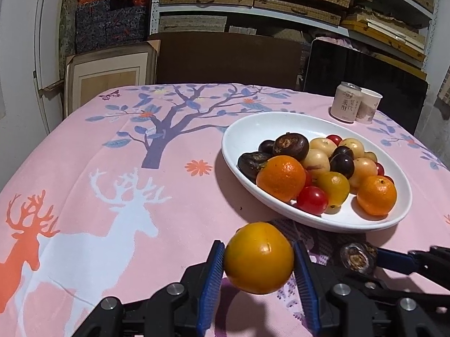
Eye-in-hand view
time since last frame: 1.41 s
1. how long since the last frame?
1.41 s
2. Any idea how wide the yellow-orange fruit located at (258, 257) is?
about 3.6 centimeters
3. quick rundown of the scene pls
A gripper is holding a round yellow-orange fruit above a table with a patterned cloth. Behind it is a white plate with assorted fruit and dark round items, plus a can and a cup near the back edge. Shelves and dark chair-like shapes are in the background.
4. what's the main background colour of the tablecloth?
It's pink.
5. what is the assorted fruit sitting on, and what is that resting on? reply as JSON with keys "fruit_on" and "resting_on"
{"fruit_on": "white plate", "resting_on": "table"}
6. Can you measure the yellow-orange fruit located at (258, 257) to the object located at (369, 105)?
about 53.2 centimeters
